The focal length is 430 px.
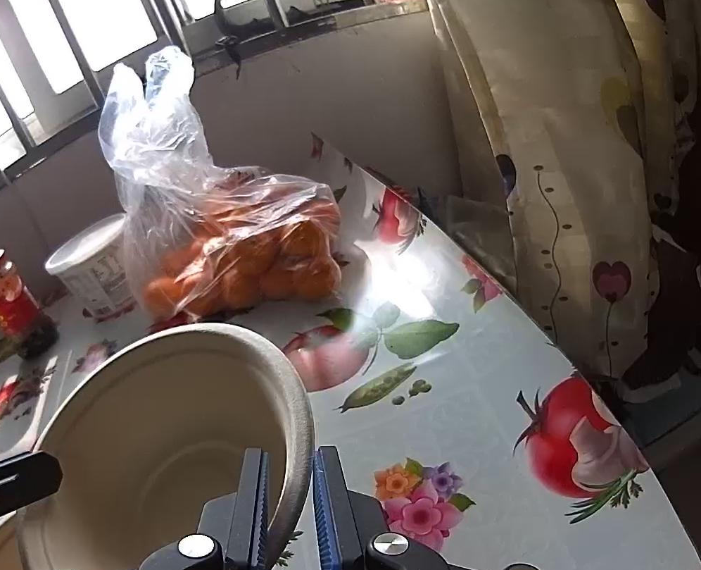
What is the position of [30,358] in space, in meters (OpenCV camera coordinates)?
(-0.399, 0.080, 0.430)

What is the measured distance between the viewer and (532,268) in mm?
425

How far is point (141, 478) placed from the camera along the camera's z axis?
16.5cm

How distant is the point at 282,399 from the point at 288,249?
22.9cm

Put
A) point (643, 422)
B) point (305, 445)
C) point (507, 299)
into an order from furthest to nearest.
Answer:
point (643, 422), point (507, 299), point (305, 445)

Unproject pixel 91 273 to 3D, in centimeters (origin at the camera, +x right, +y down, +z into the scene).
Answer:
(-27.9, -2.0, 41.3)

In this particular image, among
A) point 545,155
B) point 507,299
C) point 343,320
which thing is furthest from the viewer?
point 545,155

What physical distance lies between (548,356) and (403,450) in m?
0.101

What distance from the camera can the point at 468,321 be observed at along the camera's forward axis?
0.288 meters

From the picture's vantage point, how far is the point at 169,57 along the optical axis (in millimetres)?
295

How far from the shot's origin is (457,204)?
0.670 m

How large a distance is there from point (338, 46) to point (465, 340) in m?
0.482

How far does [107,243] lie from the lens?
41.2cm

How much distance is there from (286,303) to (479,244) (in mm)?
333

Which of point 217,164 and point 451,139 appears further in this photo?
point 451,139

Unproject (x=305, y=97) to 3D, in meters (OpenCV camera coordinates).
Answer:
(-0.056, -0.272, 0.584)

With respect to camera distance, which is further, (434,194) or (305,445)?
(434,194)

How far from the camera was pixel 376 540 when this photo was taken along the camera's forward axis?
0.075 metres

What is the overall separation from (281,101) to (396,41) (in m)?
0.196

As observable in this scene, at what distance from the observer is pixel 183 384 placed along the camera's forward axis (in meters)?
0.178

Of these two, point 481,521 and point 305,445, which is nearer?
point 305,445

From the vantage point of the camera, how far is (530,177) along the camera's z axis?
0.396 m

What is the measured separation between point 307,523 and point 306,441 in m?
0.114
